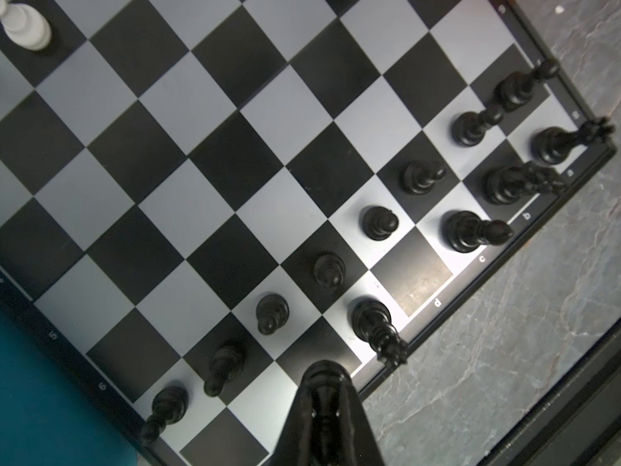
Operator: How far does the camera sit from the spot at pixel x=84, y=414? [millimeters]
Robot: 141 mm
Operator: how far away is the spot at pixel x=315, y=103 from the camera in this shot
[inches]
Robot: 5.3 in
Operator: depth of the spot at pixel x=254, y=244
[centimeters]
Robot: 13.6 cm
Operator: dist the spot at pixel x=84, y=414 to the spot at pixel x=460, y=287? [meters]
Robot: 0.198 m
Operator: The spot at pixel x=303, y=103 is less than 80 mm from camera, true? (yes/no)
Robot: no
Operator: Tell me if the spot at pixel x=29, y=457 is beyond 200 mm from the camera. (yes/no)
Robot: no
